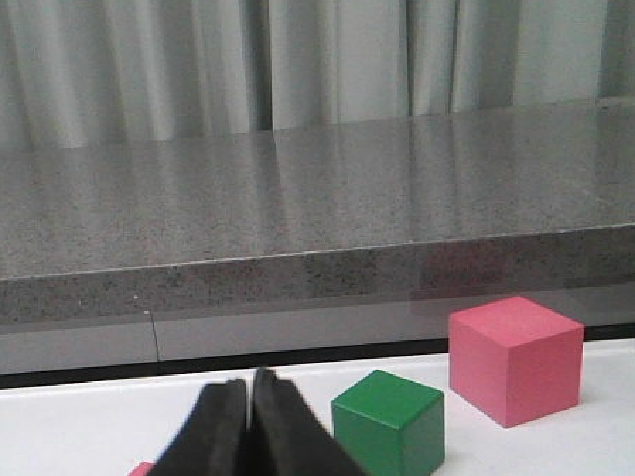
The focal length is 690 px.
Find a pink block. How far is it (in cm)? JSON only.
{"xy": [515, 349], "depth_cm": 43.7}
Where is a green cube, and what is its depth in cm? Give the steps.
Position in the image: (389, 417)
Edges: (356, 384), (437, 465)
Apparent span = sqrt((437 - 356)^2 + (465 - 384)^2) = 115 px
Actual span ≈ 6.7 cm
Distance from the camera = focal length * actual span / apparent span = 690 * 6.7 / 115 = 40.2 cm
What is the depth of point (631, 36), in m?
1.128
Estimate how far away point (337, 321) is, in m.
0.561
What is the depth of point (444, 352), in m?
0.568
